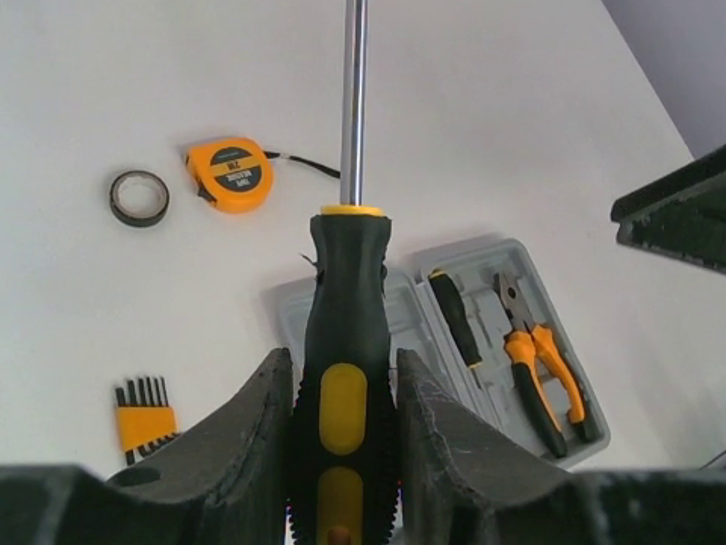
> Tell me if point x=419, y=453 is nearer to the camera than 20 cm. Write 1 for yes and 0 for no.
1
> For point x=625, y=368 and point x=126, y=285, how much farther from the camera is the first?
About 15.4 cm.
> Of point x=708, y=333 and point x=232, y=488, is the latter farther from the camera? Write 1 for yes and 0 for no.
0
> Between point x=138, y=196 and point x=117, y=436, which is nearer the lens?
Point x=117, y=436.
